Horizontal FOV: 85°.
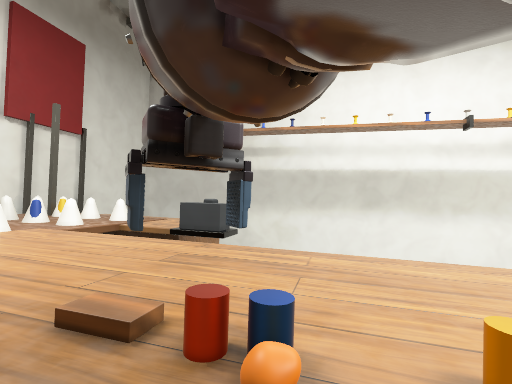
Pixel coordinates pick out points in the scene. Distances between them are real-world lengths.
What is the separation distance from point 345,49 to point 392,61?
0.097ft

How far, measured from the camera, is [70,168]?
3.772m

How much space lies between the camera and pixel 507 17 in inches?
2.15

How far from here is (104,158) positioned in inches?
169.81

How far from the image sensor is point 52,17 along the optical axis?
3.486 metres

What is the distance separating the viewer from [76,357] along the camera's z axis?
0.350 meters

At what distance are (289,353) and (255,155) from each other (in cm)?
443.3

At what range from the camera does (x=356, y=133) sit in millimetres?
4196

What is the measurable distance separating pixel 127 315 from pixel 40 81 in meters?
4.024

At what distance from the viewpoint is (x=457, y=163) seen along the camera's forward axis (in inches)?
150.06

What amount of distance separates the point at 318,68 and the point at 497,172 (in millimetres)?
4784

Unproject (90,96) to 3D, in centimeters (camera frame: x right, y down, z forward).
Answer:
(-240.4, -138.7, 404.4)

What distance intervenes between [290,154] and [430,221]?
221.6 centimetres

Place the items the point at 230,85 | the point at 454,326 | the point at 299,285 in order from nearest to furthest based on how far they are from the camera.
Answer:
1. the point at 230,85
2. the point at 454,326
3. the point at 299,285

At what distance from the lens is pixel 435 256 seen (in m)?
3.854

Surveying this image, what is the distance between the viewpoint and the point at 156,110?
0.248 m

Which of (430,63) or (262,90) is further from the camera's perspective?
(430,63)

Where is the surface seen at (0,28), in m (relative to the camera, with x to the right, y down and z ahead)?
(-2.717, -1.739, 2.960)

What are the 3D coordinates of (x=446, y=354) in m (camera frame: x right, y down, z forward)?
(0.264, 0.225, 0.386)

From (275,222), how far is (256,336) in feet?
13.759

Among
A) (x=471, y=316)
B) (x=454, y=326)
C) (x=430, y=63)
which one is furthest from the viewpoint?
(x=430, y=63)

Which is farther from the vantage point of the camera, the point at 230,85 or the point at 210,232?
the point at 210,232

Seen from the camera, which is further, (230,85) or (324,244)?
(324,244)
